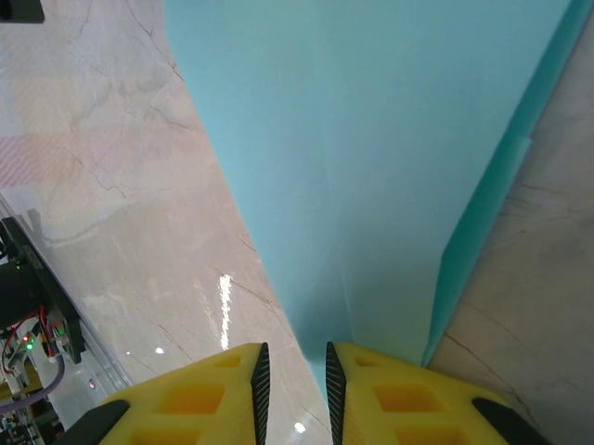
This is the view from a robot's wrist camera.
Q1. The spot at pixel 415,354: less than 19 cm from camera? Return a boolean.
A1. True

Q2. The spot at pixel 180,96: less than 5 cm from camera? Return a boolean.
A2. False

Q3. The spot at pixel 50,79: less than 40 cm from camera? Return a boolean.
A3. True

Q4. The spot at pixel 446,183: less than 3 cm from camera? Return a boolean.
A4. False

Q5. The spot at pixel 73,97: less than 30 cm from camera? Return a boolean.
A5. True

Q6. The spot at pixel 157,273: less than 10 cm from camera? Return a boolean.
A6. False

